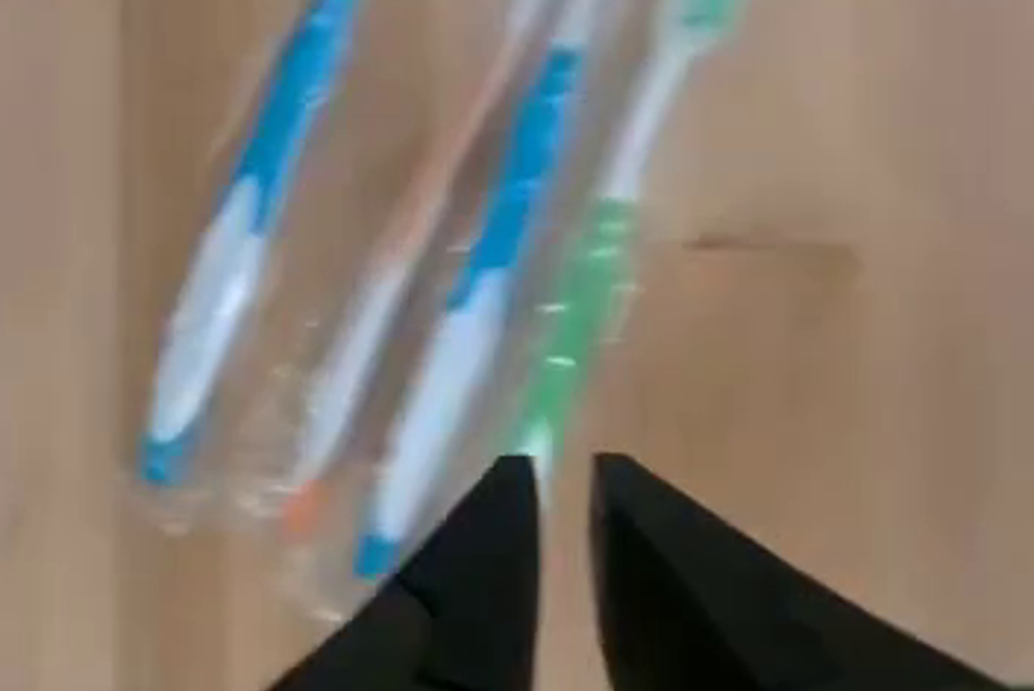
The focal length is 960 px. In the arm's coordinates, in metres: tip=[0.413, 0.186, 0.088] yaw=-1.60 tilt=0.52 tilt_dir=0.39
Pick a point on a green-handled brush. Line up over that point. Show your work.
Green-handled brush: at (621, 204)
Spot straight below the gripper: (640, 479)
Error right in the image ~ -0.003 m
Error up in the image ~ 0.057 m
Image right, in the arm's axes = (cos(yaw), sin(yaw)) = (cos(-1.60), sin(-1.60)) = (-0.029, -1.000)
Image up, in the arm's axes = (-sin(yaw), cos(yaw)) = (1.000, -0.029)
Move = error right * image right + error up * image up = -0.003 * (-0.029, -1.000) + 0.057 * (1.000, -0.029) = (0.057, 0.001) m
Goal = tip + move = (0.413, 0.186) + (0.057, 0.001) = (0.470, 0.187) m
Distance to move = sqrt(0.057**2 + 0.001**2) = 0.057 m
Lined up to begin with (within 0.02 m)? 0.057 >= 0.02, so no
